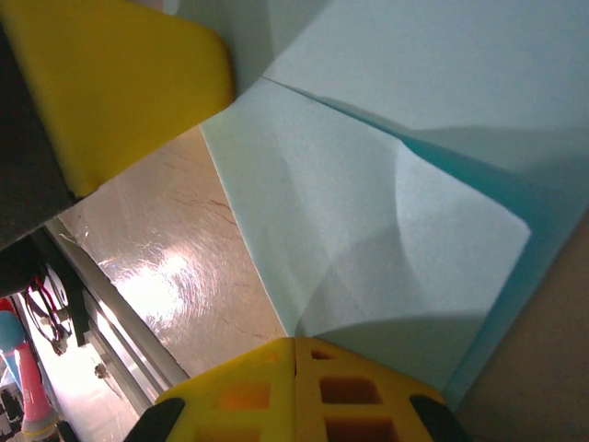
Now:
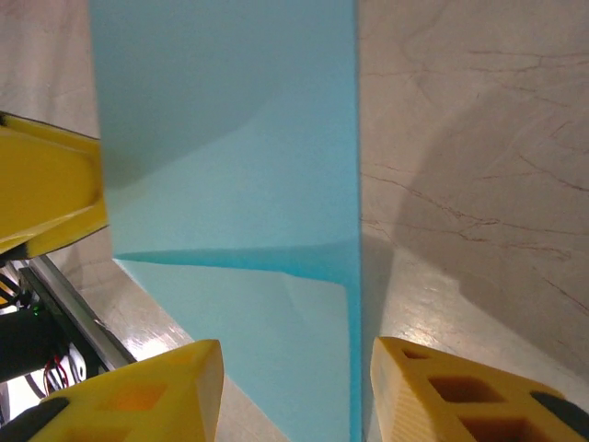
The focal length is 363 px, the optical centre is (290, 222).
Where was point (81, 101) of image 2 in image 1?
out of view
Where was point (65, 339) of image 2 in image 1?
[41, 257]
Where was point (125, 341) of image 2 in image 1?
[99, 261]
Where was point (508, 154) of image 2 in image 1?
out of view
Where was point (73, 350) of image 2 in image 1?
[50, 270]
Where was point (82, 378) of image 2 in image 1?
[65, 304]
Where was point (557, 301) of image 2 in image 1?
out of view
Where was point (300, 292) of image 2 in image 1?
[371, 171]
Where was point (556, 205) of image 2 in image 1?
out of view
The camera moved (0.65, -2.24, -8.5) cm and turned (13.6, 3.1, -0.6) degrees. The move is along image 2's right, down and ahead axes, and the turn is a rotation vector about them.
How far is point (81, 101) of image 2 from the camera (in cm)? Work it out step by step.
Same point in image 1: out of view, so can't triangulate
Estimated depth ≈ 27.1 cm
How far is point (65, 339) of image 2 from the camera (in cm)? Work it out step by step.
Same point in image 1: (41, 257)
Lens distortion: small
Without the rotation = (41, 257) rotated by (-13.6, -3.1, 0.6) degrees = (-5, 348)
Parallax in x = -5 - 65 = -70 px
Pixels from centre = -5 - 290 = -295 px
Depth = (focal length * move right - pixels from centre * move ahead) / parallax = (363 * 0.65 - (-295) * (-8.5)) / (-70) = (235.95 - 2507.5) / (-70) = -2271.55 / (-70) = 32.5 cm
